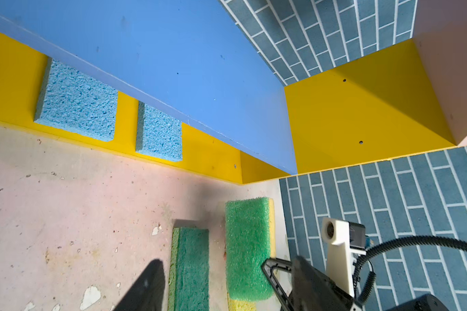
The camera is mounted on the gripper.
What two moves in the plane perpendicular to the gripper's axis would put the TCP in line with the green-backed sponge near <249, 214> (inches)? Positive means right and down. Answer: [1.5, 6.3]
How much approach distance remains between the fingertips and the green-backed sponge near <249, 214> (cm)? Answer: 18.8
